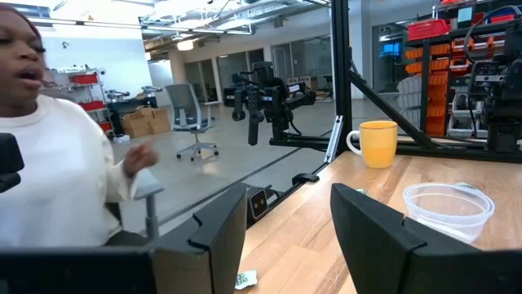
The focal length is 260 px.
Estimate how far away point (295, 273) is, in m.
0.340
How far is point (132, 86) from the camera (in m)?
5.086
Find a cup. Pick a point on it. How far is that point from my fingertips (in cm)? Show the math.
Where the fingertips would meet: at (287, 193), depth ≈ 10.9 cm
Cup: at (376, 133), depth ≈ 60.3 cm
Forward = object depth − fingertip depth = 60.3 − 10.9 = 49.4 cm
Right of the fingertips ≈ 25.1 cm
Down from the fingertips ≈ -5.3 cm
Total distance = √(forward² + right² + down²) = √(49.4² + 25.1² + (-5.3)²) = 55.7 cm
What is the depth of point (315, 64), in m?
5.097
